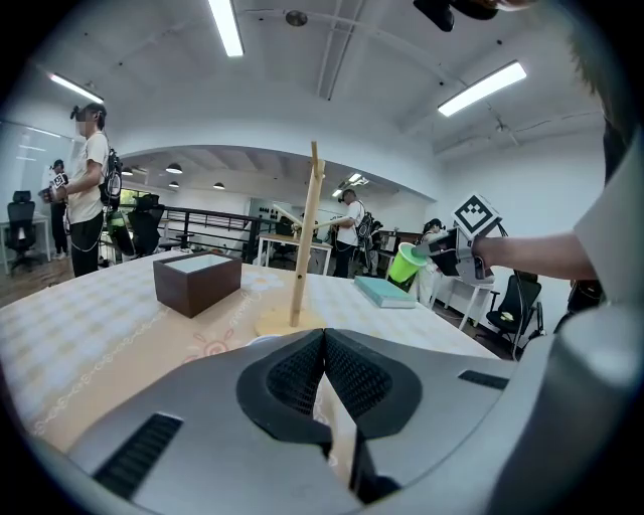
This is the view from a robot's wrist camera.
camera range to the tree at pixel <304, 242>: 10.7 in
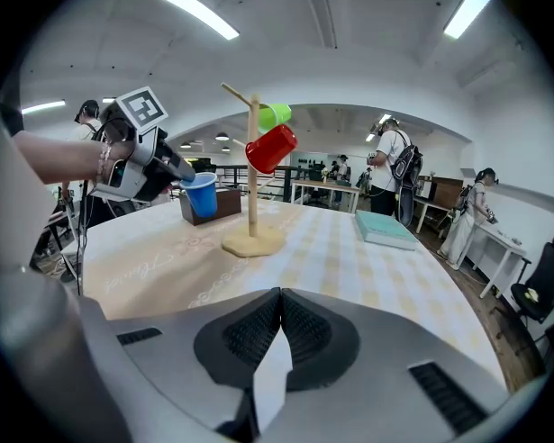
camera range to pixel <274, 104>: 9.7 in
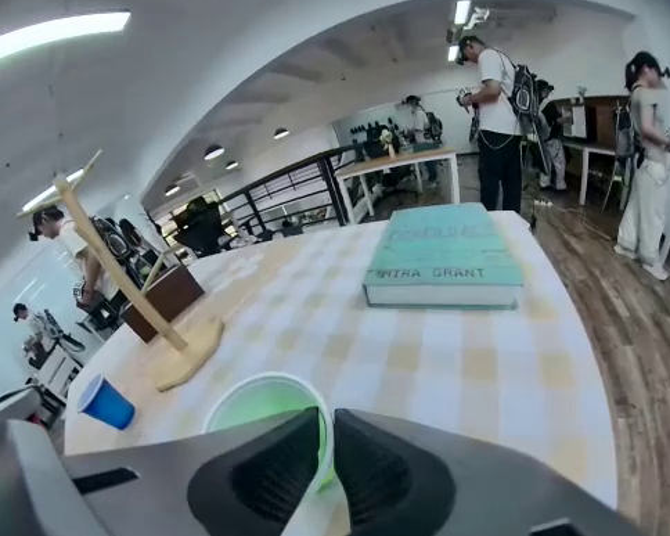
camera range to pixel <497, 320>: 7.0 in
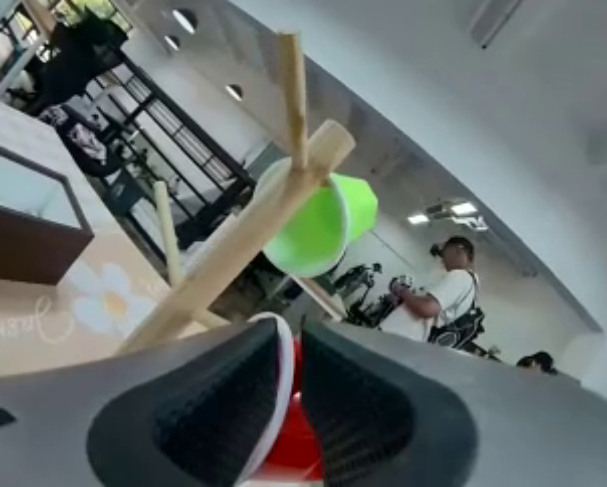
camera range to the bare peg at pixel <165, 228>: 6.9 in
